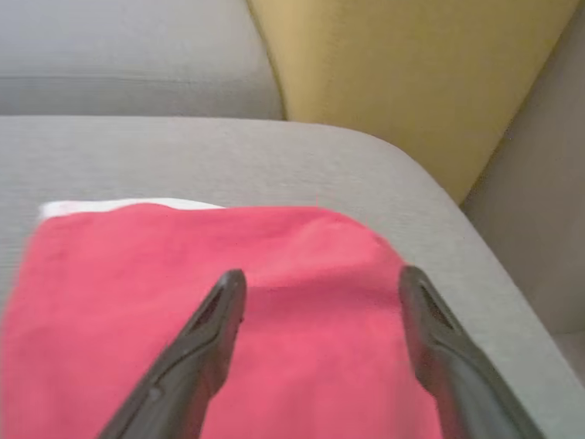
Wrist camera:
the depth at the garment @ (131, 311) (inches)?

Somewhere near 5.6 inches.

Compute the depth of point (240, 239) in camera coordinates. I need it in inches.

Somewhere near 6.6 inches.

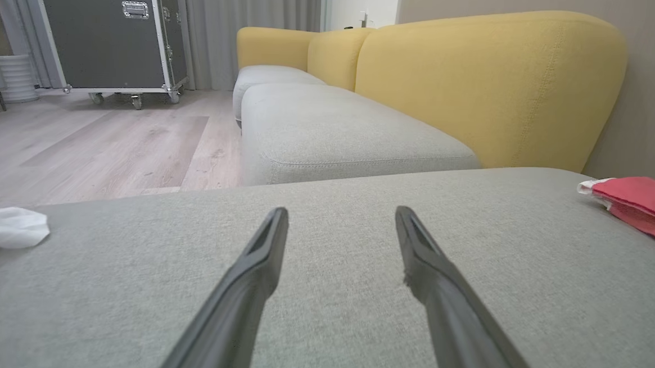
the depth at the black wheeled case @ (109, 35) (inches)?

Somewhere near 77.7 inches.

Compute the depth of point (88, 39) in camera coordinates. I need it in inches.

Somewhere near 76.7 inches.

